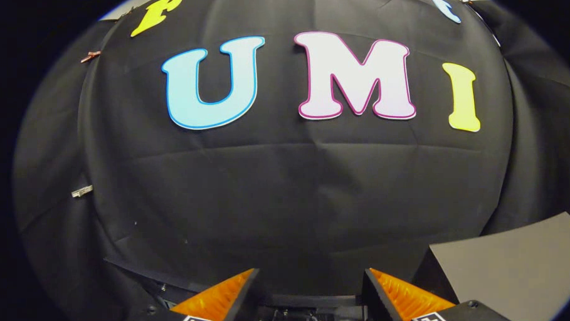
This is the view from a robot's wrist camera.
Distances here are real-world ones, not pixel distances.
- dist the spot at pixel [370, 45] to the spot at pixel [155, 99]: 0.661 m.
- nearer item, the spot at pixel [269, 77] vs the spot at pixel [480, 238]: The spot at pixel [480, 238].
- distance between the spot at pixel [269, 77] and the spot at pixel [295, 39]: 0.156 m.
